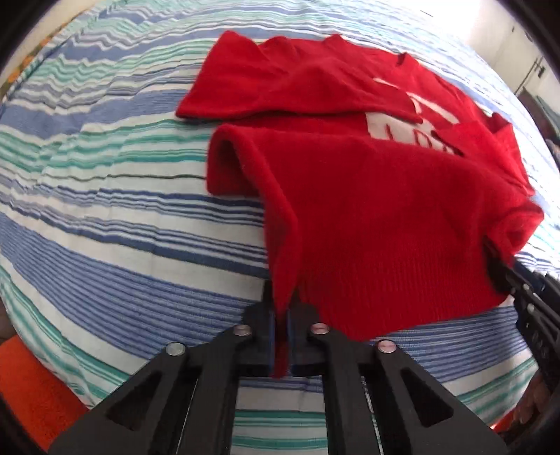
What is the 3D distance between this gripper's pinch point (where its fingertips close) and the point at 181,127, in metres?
0.142

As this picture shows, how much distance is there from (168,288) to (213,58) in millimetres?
197

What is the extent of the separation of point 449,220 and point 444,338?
7.9cm

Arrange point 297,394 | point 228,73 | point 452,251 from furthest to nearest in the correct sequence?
point 228,73 > point 452,251 > point 297,394

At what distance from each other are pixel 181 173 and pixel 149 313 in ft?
0.300

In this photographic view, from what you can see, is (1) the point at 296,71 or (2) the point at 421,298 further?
(1) the point at 296,71

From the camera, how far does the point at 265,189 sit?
95mm

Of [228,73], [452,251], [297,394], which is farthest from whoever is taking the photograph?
[228,73]

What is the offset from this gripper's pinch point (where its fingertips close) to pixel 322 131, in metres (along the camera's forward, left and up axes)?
(0.009, -0.032, 0.106)

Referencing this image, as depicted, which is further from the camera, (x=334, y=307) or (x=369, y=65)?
(x=369, y=65)

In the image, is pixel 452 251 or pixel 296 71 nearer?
pixel 452 251

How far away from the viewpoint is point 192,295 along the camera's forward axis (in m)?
0.106

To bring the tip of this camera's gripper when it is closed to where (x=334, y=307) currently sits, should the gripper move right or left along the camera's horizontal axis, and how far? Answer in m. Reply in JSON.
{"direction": "right", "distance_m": 0.030}

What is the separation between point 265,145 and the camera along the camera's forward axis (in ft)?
0.338

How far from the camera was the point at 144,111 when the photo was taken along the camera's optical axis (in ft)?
0.521

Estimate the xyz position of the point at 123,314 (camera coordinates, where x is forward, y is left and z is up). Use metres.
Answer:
(0.098, 0.094, -0.051)

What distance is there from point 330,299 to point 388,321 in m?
0.039

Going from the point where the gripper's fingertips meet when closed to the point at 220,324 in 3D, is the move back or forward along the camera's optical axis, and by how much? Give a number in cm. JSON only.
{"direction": "back", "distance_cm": 2.9}

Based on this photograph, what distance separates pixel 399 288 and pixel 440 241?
45mm

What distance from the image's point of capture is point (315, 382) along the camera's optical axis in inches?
3.61

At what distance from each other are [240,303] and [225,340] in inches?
1.45

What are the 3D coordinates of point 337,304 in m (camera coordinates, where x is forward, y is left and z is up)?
(0.105, -0.031, -0.038)

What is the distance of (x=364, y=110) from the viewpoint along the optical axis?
149 millimetres

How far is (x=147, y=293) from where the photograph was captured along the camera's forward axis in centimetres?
10.5

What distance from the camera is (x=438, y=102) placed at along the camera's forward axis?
0.180 metres

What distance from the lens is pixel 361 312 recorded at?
0.340 feet

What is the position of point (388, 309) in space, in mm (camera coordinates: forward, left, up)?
(104, -62, -44)
